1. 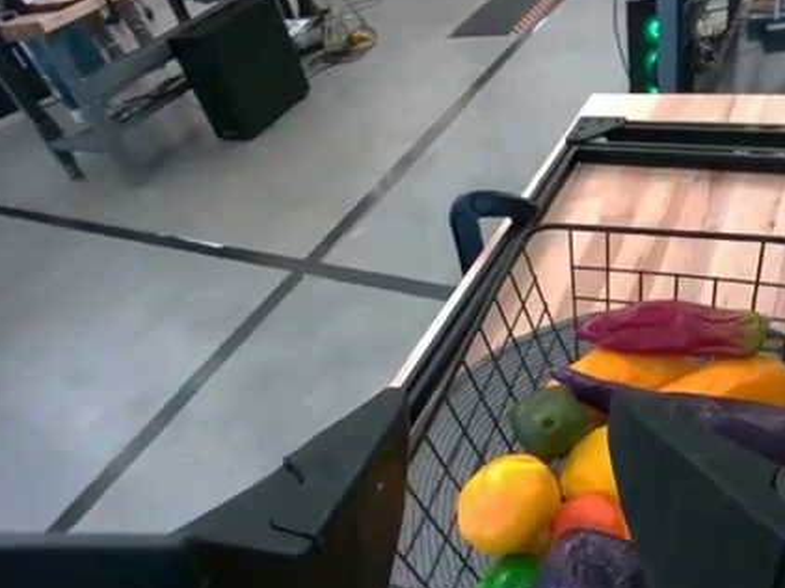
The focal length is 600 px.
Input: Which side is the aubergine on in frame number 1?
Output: right
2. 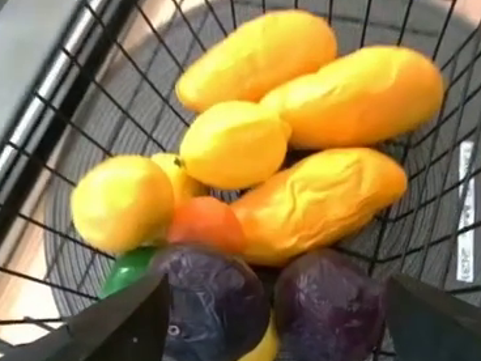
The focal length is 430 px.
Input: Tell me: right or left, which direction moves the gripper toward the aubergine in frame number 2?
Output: right
